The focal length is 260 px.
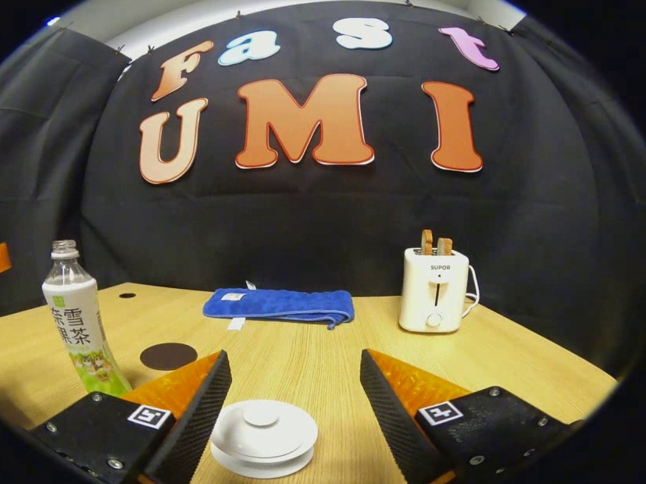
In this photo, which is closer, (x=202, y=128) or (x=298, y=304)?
(x=298, y=304)

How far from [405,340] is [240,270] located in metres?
0.509

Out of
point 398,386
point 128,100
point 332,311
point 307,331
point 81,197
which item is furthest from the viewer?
point 81,197

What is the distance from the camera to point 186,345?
35.3 cm

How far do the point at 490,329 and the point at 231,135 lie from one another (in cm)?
85.8

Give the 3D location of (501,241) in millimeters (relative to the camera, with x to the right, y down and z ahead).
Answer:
(542, -4, 613)

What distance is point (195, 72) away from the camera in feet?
1.988

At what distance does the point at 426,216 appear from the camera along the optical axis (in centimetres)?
63.8

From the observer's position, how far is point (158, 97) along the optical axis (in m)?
0.624

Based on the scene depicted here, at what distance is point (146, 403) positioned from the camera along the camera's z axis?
0.206 ft

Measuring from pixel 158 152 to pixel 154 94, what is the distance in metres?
0.309

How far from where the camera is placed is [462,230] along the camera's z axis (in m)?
0.632

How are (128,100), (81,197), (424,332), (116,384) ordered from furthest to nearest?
(81,197) > (128,100) > (424,332) > (116,384)

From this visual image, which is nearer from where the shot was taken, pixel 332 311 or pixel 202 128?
pixel 332 311

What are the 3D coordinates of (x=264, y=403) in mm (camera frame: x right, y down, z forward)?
(-42, 147, 157)

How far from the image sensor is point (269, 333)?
451mm

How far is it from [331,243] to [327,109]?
426 millimetres

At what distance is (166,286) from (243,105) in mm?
731

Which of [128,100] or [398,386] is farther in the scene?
[128,100]

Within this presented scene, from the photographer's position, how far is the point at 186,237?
70.0 centimetres

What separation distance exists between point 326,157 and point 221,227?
375 millimetres

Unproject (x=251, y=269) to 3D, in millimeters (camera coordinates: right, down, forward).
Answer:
(-209, 92, 706)

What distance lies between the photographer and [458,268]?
40.3 centimetres
